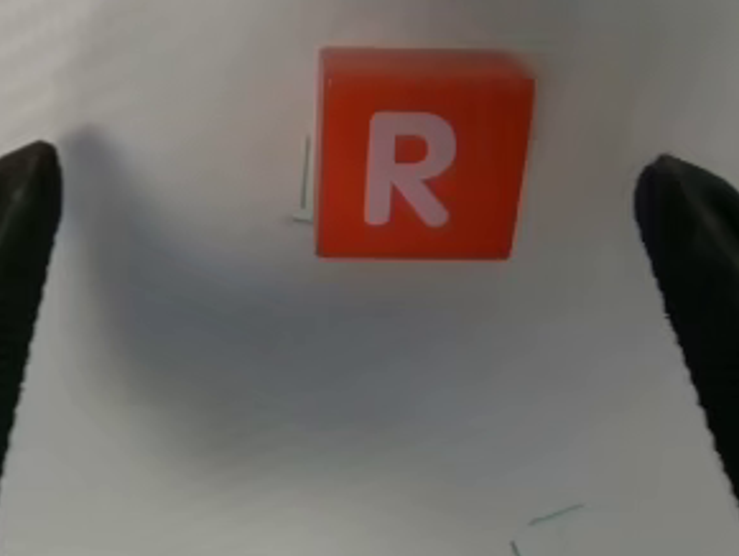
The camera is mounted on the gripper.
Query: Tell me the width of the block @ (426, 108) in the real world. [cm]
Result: 2.9 cm.
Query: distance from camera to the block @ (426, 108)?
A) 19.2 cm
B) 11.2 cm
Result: B) 11.2 cm
